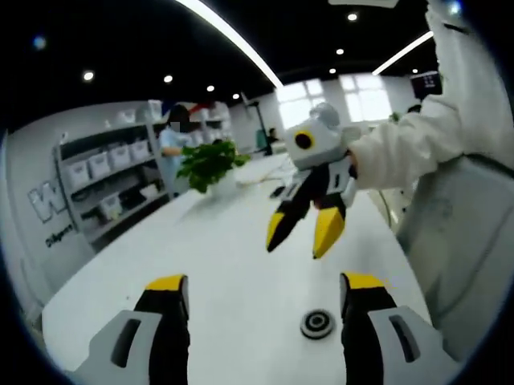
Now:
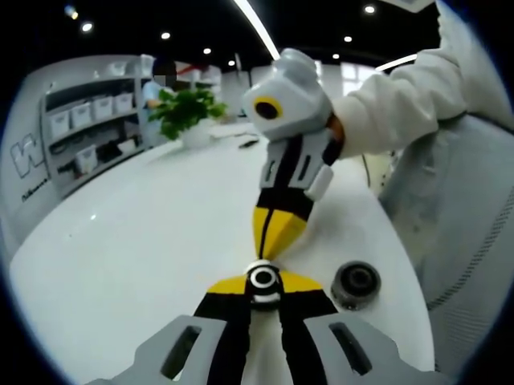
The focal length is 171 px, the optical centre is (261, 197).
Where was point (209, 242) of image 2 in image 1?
[276, 299]
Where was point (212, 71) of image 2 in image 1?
[219, 108]
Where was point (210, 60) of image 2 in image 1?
[215, 96]
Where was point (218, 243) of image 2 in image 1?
[283, 299]
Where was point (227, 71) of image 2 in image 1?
[233, 105]
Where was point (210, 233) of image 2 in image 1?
[275, 292]
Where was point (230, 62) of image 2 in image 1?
[235, 96]
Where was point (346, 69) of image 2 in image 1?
[345, 81]
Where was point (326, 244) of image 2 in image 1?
hidden
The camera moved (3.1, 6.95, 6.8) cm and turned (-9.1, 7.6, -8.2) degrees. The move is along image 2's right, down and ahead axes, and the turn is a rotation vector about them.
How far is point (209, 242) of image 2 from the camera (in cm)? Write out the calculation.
In image 1: (276, 299)
Lens distortion: too large to triangulate
Depth by eye ~ 18.8 cm
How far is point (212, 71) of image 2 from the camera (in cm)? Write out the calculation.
In image 1: (219, 108)
Lens distortion: too large to triangulate
Depth by eye ~ 344.4 cm
